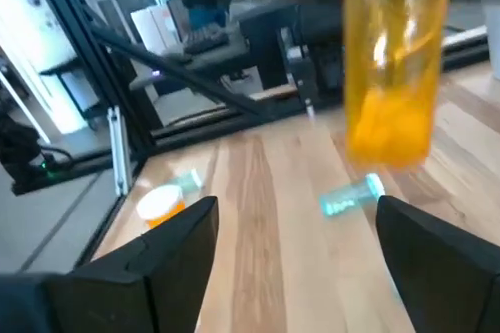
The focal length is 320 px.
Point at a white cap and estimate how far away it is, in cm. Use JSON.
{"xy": [157, 203], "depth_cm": 32.2}
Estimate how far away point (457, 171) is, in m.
0.332
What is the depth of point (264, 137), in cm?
53.4
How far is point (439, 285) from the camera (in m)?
0.073
